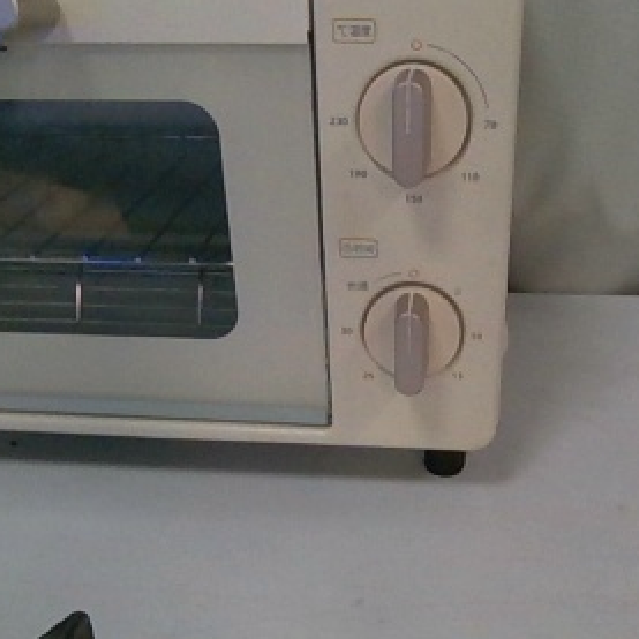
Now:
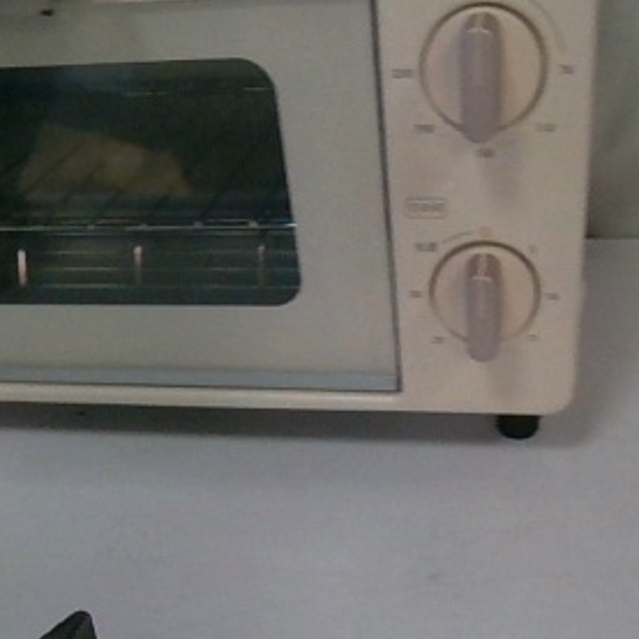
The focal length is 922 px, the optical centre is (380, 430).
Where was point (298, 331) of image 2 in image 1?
[233, 363]
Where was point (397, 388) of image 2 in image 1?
[328, 422]
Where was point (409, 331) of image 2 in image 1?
[340, 366]
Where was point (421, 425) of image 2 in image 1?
[350, 462]
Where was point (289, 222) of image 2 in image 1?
[228, 261]
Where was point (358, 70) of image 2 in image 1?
[297, 117]
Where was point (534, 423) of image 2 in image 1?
[459, 460]
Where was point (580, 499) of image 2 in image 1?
[501, 533]
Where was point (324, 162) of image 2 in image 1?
[262, 202]
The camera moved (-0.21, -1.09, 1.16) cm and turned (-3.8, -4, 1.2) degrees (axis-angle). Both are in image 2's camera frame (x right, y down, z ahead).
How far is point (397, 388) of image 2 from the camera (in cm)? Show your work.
Same point in image 1: (328, 422)
Lens distortion: small
Without the rotation = (328, 422) rotated by (3.8, 4, -1.2) degrees = (392, 361)
Shift in y = 361 - 388 = -27 px
Pixels from centre = 361 - 430 = -69 px
Depth = (focal length · move down - pixels from centre · move ahead) / shift = (922 · (-1.09) - (-69) · 1.16) / (-27) = (-1004.98 - (-80.04)) / (-27) = -924.94 / (-27) = 34.3 cm
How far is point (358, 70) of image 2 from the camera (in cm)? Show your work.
Same point in image 1: (297, 117)
Lens distortion: small
Without the rotation = (297, 117) rotated by (3.8, 4, -1.2) degrees = (353, 50)
Shift in y = 50 - 70 = -20 px
Pixels from centre = 50 - 430 = -380 px
Depth = (focal length · move down - pixels from centre · move ahead) / shift = (922 · (-1.09) - (-380) · 1.16) / (-20) = (-1004.98 - (-440.8)) / (-20) = -564.18 / (-20) = 28.2 cm
